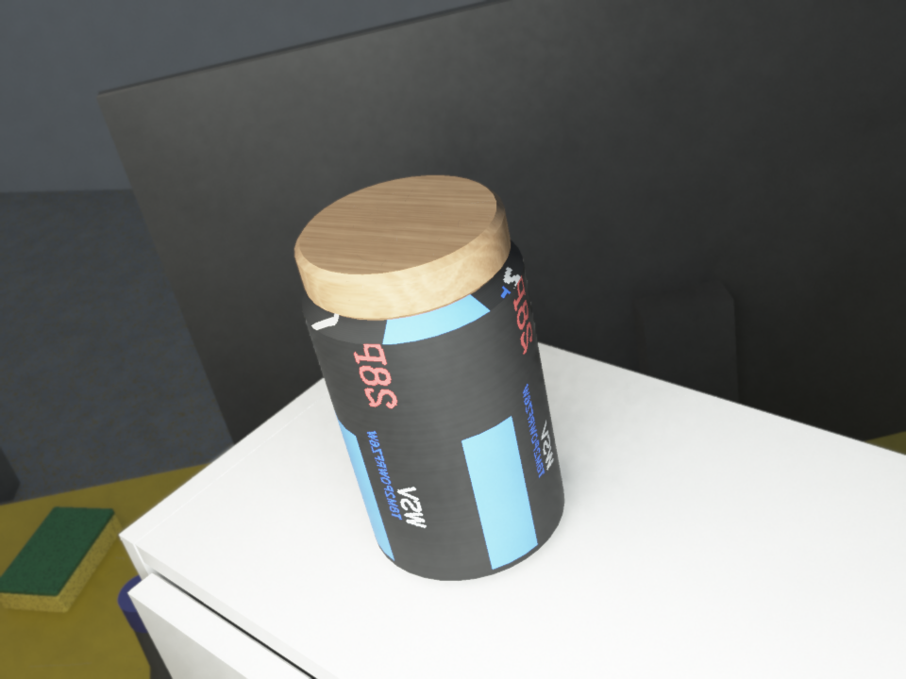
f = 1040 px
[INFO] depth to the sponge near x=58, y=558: 932 millimeters
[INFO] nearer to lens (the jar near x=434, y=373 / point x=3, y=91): the jar near x=434, y=373
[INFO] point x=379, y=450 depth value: 316 millimeters
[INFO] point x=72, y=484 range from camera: 2520 millimeters
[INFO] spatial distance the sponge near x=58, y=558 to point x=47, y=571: 16 millimeters
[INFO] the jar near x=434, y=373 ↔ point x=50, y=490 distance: 2447 millimeters
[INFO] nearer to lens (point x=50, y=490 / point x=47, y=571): point x=47, y=571
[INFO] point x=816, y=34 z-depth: 566 millimeters
